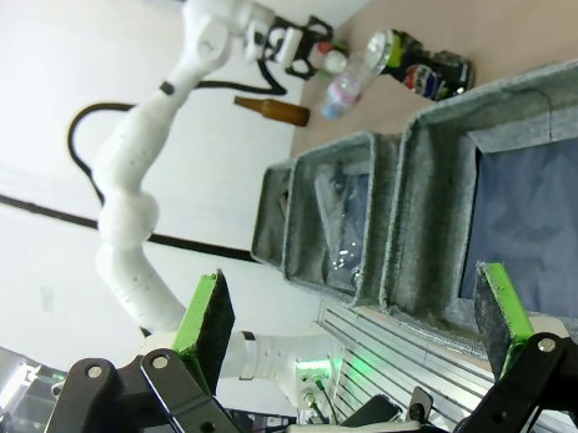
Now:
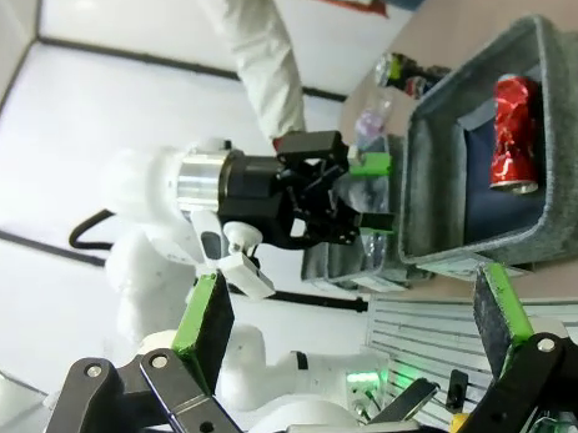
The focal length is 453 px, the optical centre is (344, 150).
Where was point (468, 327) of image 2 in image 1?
[438, 344]
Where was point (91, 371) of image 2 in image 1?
on the gripper
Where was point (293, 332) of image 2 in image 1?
[239, 288]
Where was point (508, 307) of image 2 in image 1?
on the gripper
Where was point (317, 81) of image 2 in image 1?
[284, 12]
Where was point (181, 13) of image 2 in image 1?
out of view
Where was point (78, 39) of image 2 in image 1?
out of view
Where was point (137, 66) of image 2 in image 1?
out of view
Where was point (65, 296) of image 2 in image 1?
[1, 241]
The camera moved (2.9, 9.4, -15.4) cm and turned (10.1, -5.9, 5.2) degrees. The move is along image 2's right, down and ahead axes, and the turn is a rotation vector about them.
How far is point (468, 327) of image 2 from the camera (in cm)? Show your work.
In image 1: (438, 344)
Lens distortion: too large to triangulate
Depth by eye ≈ 75.3 cm
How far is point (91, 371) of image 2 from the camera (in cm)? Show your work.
In image 1: it moves with the camera, so can't triangulate
Depth by eye ≈ 8.5 cm
